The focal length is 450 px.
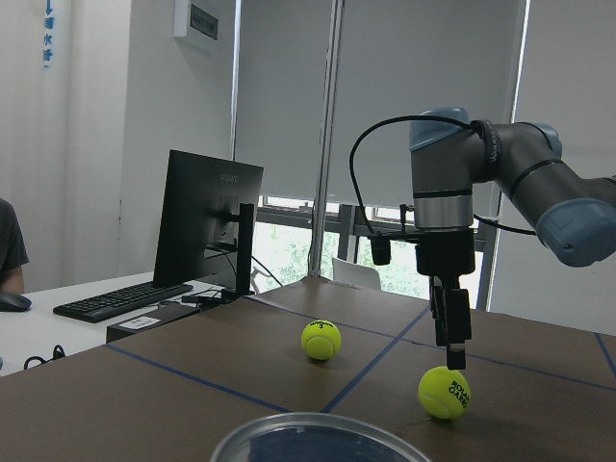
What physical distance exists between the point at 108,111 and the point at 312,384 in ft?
6.704

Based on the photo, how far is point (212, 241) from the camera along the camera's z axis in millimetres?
1183

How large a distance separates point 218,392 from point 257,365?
0.360 feet

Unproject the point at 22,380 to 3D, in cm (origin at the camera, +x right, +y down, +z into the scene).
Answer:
(-38.5, 20.0, 60.0)

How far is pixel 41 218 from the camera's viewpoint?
7.755 ft

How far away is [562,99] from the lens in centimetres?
211.9

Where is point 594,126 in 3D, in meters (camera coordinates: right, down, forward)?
(1.330, -0.495, 2.068)

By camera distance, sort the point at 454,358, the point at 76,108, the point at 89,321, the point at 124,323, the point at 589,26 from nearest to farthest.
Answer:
the point at 454,358 < the point at 124,323 < the point at 89,321 < the point at 589,26 < the point at 76,108

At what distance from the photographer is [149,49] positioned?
2.314m

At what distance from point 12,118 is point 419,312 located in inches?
89.18

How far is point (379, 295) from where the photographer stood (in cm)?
127.7

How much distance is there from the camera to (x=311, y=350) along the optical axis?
0.761m

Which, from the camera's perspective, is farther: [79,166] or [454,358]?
[79,166]

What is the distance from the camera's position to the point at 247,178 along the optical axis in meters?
1.340

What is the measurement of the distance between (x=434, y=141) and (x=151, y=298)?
1.032m

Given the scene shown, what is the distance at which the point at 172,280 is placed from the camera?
3.424 feet

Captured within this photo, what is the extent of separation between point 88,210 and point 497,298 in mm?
2149

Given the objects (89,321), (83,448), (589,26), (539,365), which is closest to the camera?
(83,448)

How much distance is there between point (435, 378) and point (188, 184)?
2.289 ft

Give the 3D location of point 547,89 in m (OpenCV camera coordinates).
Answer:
(1.150, -0.689, 2.145)

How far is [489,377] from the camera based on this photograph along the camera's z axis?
2.508 ft

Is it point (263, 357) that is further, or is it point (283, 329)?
point (283, 329)

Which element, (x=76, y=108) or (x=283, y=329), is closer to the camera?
(x=283, y=329)
